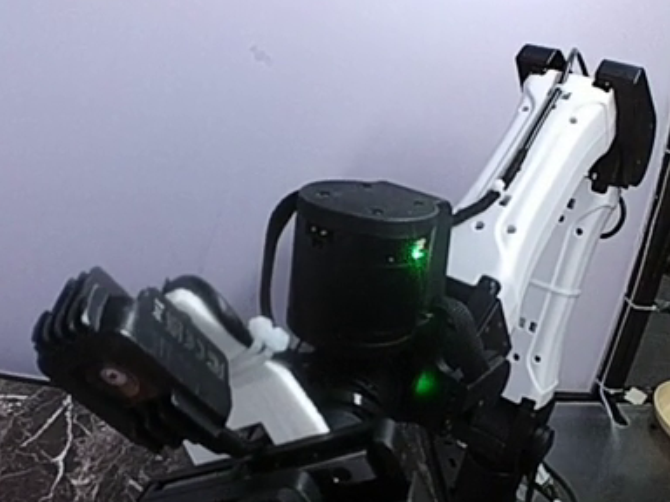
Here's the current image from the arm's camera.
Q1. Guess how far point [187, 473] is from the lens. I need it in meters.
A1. 0.20 meters

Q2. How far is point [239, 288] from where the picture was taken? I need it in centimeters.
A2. 70 centimeters

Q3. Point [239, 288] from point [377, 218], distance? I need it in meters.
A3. 0.50 meters

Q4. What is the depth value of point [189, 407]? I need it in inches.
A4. 6 inches

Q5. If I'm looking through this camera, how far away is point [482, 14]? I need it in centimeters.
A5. 60 centimeters

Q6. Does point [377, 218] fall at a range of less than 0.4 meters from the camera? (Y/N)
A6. Y

